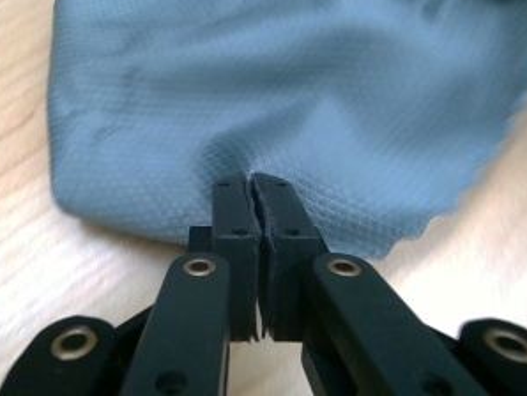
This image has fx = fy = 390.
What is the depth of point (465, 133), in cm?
14.9
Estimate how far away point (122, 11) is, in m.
0.166
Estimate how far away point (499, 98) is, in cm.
16.0
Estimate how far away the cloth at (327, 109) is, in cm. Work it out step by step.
True span ≈ 18.3 cm
Opposite edges: (50, 88), (507, 123)
Span in pixels = √((507 - 50)² + (123 - 88)²) = 458 px
Distance from the camera = focal length × true span / span in pixels = 390 × 18.3 / 458 = 15.6 cm
